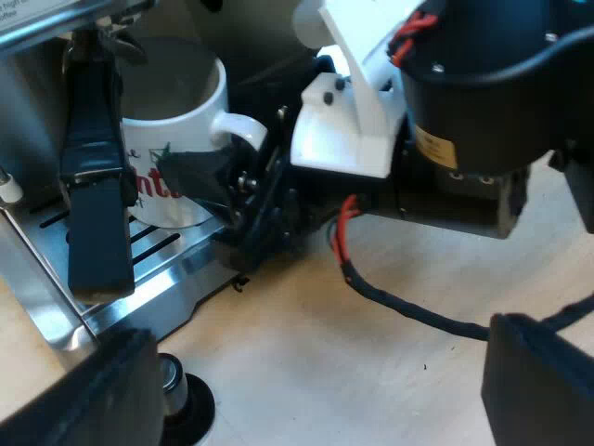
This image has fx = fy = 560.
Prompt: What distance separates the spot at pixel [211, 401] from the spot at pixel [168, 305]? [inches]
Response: 2.7 inches.

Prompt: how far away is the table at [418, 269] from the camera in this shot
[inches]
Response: 17.2 inches.

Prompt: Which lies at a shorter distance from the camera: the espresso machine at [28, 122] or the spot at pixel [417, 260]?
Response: The espresso machine at [28, 122].

